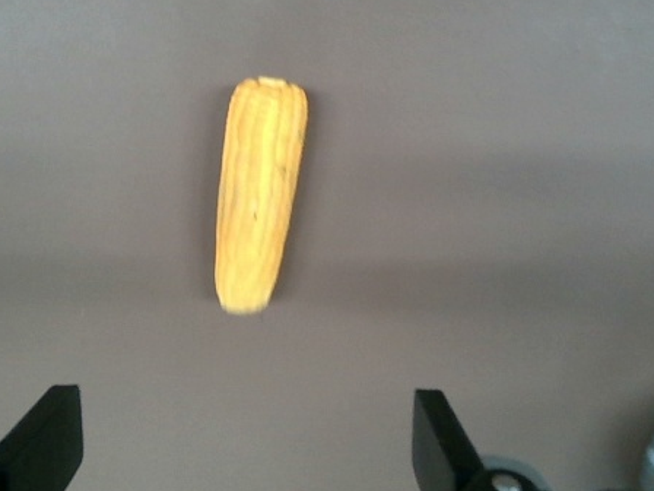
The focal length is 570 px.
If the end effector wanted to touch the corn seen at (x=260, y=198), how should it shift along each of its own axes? 0.6 centimetres to the left, 3.6 centimetres up and 19.6 centimetres forward
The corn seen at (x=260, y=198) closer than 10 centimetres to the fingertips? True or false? false
